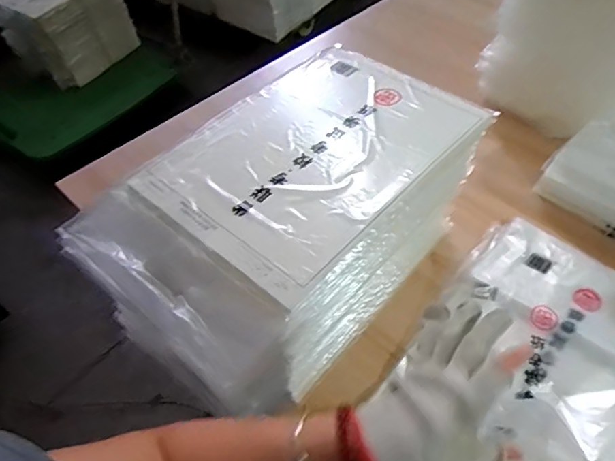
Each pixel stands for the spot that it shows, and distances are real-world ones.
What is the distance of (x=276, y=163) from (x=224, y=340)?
21.7 centimetres

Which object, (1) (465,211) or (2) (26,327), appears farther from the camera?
(2) (26,327)

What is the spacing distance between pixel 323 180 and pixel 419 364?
9.40 inches

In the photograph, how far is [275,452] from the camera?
400 mm

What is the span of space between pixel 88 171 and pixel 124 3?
6.356ft

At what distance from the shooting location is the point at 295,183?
56.2cm

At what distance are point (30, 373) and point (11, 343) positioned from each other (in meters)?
0.133

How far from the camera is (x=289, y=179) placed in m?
0.566

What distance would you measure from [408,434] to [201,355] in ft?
0.681

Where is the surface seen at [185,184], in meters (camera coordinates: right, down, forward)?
(-0.140, -0.053, 0.567)

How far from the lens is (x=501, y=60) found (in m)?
0.949

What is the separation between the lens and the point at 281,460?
400 millimetres

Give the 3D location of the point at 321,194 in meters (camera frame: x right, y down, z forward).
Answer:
(0.016, -0.040, 0.547)

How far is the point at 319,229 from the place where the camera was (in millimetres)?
520

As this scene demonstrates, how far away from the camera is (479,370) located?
0.378 meters

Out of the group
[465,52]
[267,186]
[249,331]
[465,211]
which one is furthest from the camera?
[465,52]

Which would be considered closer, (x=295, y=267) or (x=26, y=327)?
(x=295, y=267)

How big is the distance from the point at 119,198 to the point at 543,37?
0.778 meters

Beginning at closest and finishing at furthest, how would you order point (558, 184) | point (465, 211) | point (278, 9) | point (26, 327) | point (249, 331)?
point (249, 331) → point (558, 184) → point (465, 211) → point (26, 327) → point (278, 9)

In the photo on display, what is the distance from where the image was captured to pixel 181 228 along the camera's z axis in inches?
20.76

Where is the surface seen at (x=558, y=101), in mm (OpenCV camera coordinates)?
(476, -243, 908)

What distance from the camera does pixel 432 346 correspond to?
417mm

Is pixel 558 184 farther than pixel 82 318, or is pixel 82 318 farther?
pixel 82 318
